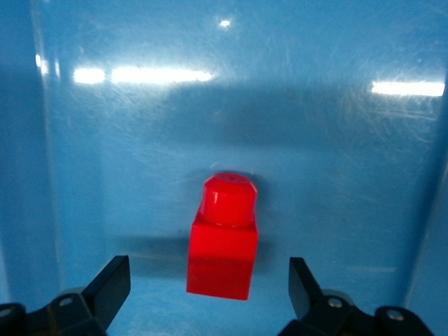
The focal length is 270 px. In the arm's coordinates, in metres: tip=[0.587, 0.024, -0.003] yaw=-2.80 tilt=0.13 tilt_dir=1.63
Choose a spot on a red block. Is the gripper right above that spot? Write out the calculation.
Red block: pixel (225, 234)
Spot straight below the gripper: (209, 273)
Error right in the picture ≈ 0.012 m
Error up in the picture ≈ 0.042 m
Picture right, in the arm's axes = (cos(yaw), sin(yaw)) = (cos(-2.80), sin(-2.80)) = (-0.942, -0.335)
Picture up, in the arm's axes = (-sin(yaw), cos(yaw)) = (0.335, -0.942)
Move = error right × picture right + error up × picture up = 0.012 × (-0.942, -0.335) + 0.042 × (0.335, -0.942) = (0.003, -0.044) m
Target = tip + move = (0.587, 0.024) + (0.003, -0.044) = (0.590, -0.020) m
Length of the move = √(0.003² + (-0.044)²) = 0.044 m
Lined up (within 0.02 m)? 0.044 ≥ 0.02, so no
